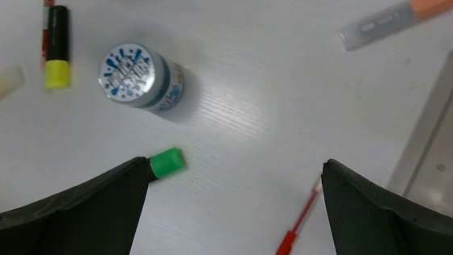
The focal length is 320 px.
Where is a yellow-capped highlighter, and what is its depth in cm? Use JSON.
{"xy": [57, 71], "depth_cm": 38.8}
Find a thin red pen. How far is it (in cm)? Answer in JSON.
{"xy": [286, 246], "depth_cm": 33.0}
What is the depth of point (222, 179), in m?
0.35
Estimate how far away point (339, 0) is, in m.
0.34
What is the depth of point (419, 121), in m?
0.32
